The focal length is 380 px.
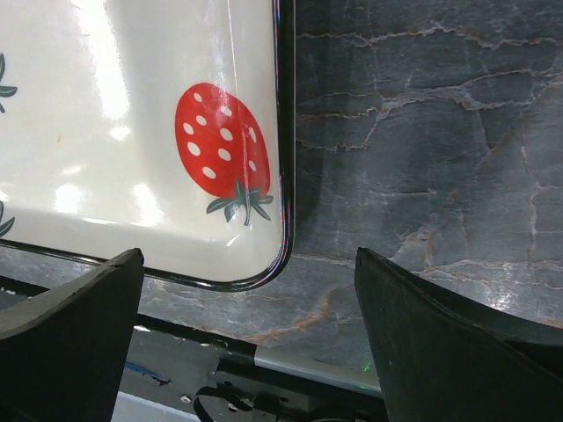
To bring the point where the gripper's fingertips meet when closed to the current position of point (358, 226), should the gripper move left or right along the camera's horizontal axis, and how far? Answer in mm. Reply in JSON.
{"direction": "right", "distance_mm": 46}

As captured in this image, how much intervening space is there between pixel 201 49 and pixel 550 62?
107 millimetres

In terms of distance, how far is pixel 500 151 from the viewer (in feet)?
0.436

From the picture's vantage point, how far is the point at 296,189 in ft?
0.531

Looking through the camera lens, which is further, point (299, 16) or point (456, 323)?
point (299, 16)

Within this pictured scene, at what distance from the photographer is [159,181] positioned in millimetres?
172

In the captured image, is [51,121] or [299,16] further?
[51,121]

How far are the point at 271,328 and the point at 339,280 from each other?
6.3 centimetres

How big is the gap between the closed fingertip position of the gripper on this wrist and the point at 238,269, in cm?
3.4

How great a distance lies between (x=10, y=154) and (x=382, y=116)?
185mm

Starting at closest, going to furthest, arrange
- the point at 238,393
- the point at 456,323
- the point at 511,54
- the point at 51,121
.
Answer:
1. the point at 456,323
2. the point at 511,54
3. the point at 51,121
4. the point at 238,393

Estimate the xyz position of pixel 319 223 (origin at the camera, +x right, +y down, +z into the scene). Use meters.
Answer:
(0.017, 0.006, 0.170)

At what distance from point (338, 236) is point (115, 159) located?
0.108m

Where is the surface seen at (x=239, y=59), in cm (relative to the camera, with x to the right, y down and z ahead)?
(-1.4, -5.2, 12.9)

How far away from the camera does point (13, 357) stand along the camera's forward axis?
0.064 meters

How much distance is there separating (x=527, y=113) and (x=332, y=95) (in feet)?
0.199

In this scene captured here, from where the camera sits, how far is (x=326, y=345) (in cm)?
22.5

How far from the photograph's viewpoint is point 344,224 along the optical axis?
6.58 inches

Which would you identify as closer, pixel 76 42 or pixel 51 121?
pixel 76 42

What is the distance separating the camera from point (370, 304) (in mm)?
132

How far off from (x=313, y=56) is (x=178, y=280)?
12.6cm

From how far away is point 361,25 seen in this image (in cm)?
11.9

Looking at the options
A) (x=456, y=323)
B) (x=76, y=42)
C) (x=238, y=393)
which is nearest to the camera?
(x=456, y=323)

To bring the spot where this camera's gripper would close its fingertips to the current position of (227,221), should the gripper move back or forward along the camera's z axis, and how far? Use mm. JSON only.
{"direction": "forward", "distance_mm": 28}

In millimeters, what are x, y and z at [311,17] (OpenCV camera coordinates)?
(9, -61, 120)

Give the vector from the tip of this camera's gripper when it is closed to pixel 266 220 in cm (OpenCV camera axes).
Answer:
(0.7, -1.4, 1.2)

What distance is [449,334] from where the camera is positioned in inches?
3.19
